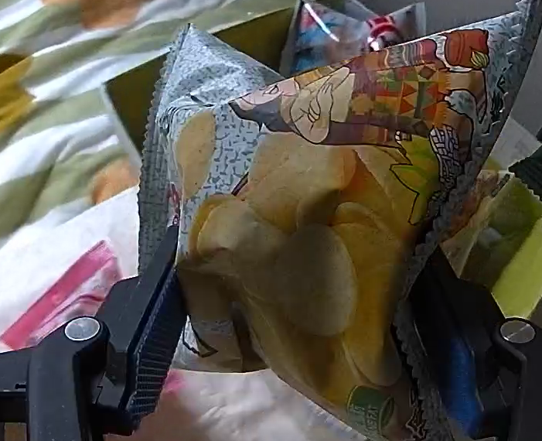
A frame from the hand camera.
The camera sees point column 326, row 263 at a depth of 8.0 centimetres.
Relative to the camera, point column 33, row 156 sits at a depth of 65.2 centimetres.
The distance from the camera to point column 174, row 427 is 33.0 centimetres.
Point column 20, row 261 is at a depth of 39.6 centimetres.
The camera is separated from point column 118, row 214 by 43.2 centimetres.
Between point column 97, row 9 and point column 35, row 236, the one closer to the camera is point column 35, row 236.
